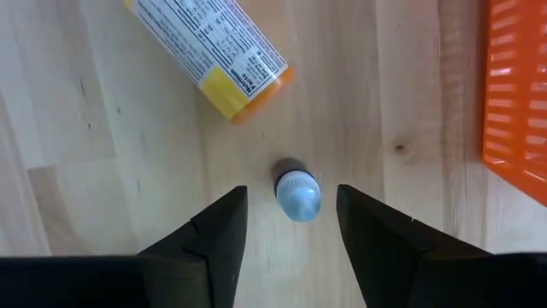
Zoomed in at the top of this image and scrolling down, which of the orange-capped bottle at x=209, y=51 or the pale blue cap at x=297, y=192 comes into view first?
The orange-capped bottle.

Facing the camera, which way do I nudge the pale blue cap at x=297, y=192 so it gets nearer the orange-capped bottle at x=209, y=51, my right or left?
Right.

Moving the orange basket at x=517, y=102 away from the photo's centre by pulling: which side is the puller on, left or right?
Right.

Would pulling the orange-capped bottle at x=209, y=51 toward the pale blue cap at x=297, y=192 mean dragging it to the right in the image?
Yes.

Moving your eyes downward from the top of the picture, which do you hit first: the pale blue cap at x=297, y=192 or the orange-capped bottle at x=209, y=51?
The orange-capped bottle.

